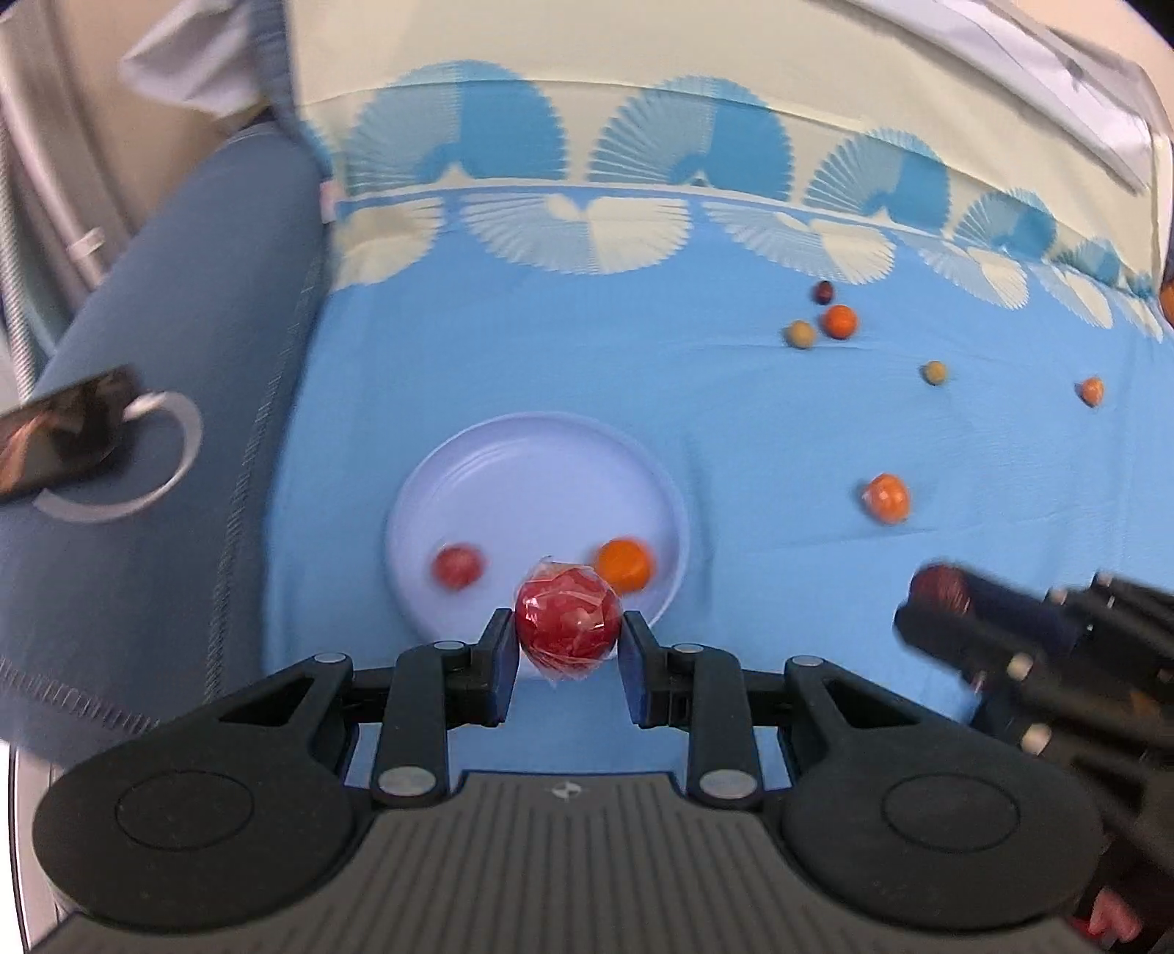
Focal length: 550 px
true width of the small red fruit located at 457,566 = 36 mm.
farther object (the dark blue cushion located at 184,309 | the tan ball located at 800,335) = The tan ball.
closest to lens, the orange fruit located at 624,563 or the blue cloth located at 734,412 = The orange fruit.
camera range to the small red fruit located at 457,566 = 340 mm.
